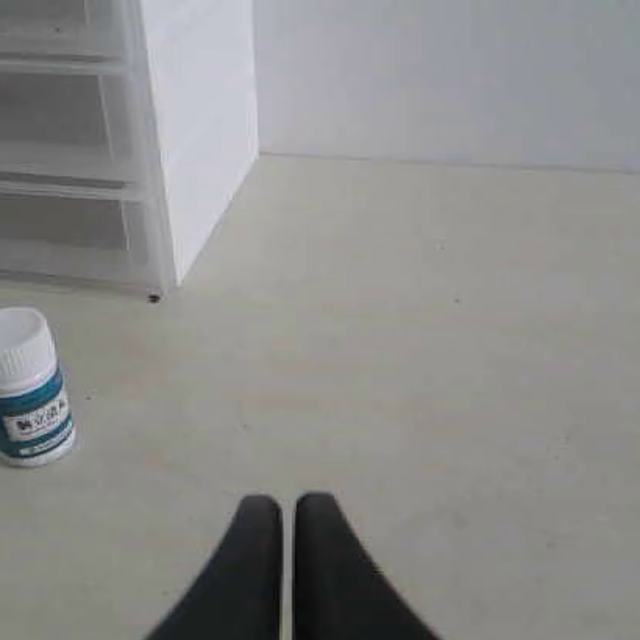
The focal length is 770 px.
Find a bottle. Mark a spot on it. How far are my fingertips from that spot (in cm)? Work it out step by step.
Where the fingertips would meet: pixel (291, 544), depth ≈ 12.0 cm
Bottle: pixel (21, 389), depth ≈ 34.7 cm
Forward = object depth - fingertip depth = 34.7 - 12.0 = 22.7 cm
Right of the fingertips ≈ -12.2 cm
Down from the fingertips ≈ -1.0 cm
Distance = sqrt(forward^2 + right^2 + down^2) = sqrt(22.7^2 + (-12.2)^2 + (-1.0)^2) = 25.8 cm
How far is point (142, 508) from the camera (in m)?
0.350
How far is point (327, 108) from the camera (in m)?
0.662
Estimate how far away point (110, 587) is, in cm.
31.5
